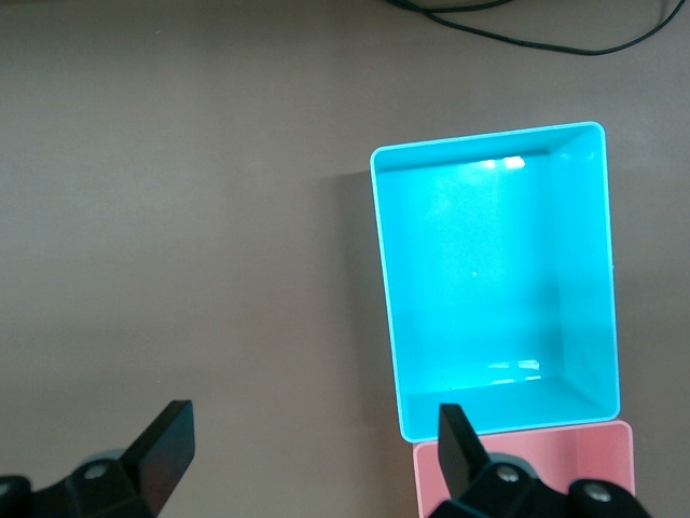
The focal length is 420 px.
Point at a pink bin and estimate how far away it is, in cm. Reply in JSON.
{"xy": [564, 453], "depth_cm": 55.1}
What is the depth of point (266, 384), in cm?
55.6
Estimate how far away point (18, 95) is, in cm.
52.3
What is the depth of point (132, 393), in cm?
55.9
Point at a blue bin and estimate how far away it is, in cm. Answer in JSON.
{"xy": [494, 229], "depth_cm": 52.5}
